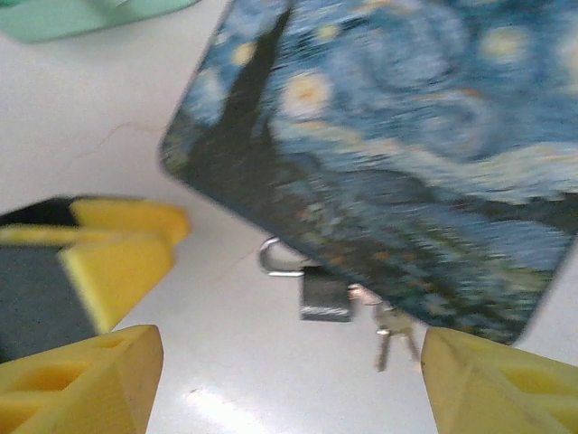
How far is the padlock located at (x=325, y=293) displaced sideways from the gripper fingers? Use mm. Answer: Right by 20 millimeters
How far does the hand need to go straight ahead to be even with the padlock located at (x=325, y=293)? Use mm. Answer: 95 millimeters
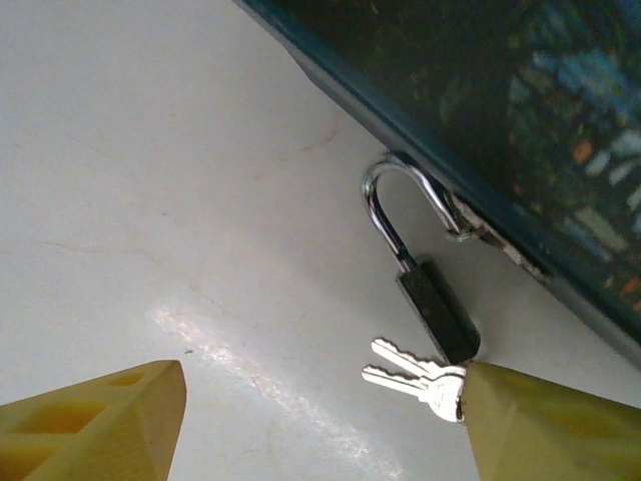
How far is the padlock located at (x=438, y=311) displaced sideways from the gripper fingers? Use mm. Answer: Right by 34 millimeters
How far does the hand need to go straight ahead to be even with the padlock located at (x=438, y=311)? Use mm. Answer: 26 millimeters
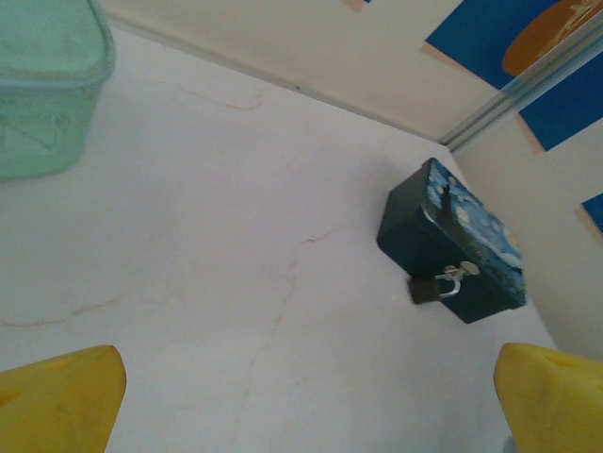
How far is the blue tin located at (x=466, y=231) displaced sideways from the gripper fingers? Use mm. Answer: Right by 182 millimeters
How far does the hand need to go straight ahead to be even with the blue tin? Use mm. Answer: 305 millimeters
